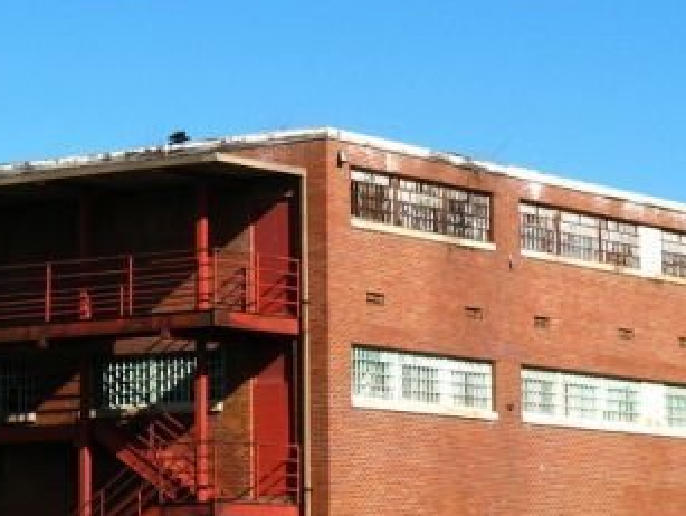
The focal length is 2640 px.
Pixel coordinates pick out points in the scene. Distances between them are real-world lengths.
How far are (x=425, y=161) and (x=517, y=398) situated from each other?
5802 millimetres

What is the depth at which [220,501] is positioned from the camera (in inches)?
1999

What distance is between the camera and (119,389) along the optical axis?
53.7 m

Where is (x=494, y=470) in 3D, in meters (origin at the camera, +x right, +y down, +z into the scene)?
(3.18, 4.45, 55.62)

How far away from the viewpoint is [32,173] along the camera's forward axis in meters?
53.7

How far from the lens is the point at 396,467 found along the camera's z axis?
5290 cm

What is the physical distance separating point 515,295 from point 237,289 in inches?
296

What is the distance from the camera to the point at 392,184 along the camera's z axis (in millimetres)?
53533

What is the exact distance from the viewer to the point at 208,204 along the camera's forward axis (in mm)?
52488

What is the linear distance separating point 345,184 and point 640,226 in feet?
36.2

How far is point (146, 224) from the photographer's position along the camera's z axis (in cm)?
5338

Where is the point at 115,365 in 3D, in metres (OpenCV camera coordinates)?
(-4.65, 2.19, 53.80)

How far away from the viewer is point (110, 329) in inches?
2028

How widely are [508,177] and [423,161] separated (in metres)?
2.88

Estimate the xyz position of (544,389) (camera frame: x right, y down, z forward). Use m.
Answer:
(4.36, 2.86, 57.58)

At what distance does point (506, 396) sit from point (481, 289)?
240cm

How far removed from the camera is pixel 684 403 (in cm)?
6189

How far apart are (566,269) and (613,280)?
1.91 m
